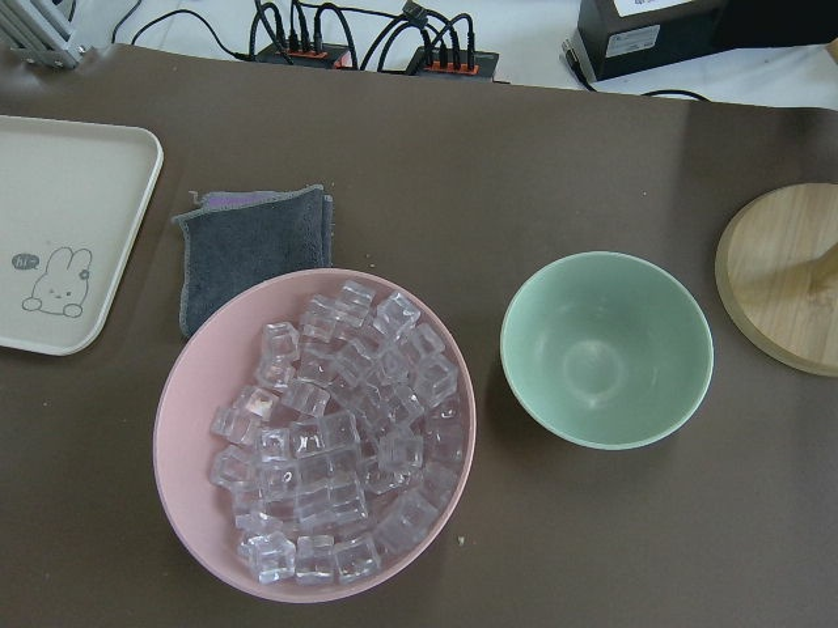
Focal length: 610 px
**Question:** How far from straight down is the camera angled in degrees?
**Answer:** Around 20 degrees

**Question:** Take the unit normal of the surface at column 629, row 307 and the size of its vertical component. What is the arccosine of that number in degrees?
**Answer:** Around 49 degrees

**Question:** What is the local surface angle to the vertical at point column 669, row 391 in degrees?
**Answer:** Around 34 degrees

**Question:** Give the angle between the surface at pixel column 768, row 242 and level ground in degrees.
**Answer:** Around 1 degree

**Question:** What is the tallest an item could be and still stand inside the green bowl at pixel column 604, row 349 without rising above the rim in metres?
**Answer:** Around 0.046 m

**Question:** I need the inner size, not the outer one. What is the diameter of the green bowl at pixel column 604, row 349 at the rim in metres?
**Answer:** Around 0.124 m

